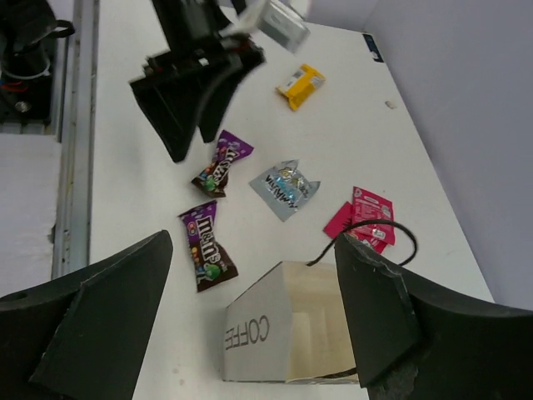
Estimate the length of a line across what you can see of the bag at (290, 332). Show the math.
Real span ~ 9.3 cm
Opposite edges: (290, 262), (290, 382)
Span in the image = 382 - 262 = 120 px
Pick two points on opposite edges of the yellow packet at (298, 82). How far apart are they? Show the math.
Real span ~ 5.6 cm
Opposite edges: (291, 76), (310, 94)
Span in the image = sqrt((310 - 291)**2 + (94 - 76)**2) = 26 px
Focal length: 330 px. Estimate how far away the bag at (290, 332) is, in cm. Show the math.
Distance from the camera = focal length * real span / span in the image = 330 * 9.3 / 120 = 25.6 cm
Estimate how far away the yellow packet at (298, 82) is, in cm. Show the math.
Distance from the camera = focal length * real span / span in the image = 330 * 5.6 / 26 = 71.1 cm
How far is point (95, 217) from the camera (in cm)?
46.0
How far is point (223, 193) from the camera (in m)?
0.52
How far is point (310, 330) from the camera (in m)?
0.47
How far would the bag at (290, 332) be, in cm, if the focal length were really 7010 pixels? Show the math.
Distance from the camera = focal length * real span / span in the image = 7010 * 9.3 / 120 = 543.3 cm
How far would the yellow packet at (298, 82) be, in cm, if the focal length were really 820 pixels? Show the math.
Distance from the camera = focal length * real span / span in the image = 820 * 5.6 / 26 = 176.6 cm
